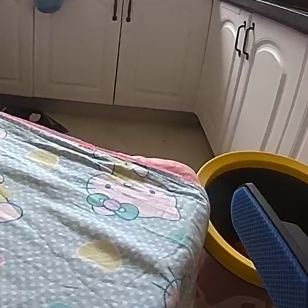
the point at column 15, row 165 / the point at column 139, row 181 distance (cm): 13.4
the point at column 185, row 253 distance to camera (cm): 27.2
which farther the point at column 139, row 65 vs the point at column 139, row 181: point at column 139, row 65
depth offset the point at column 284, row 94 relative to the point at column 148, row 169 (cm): 42.9
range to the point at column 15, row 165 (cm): 32.3
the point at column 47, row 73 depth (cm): 147.7
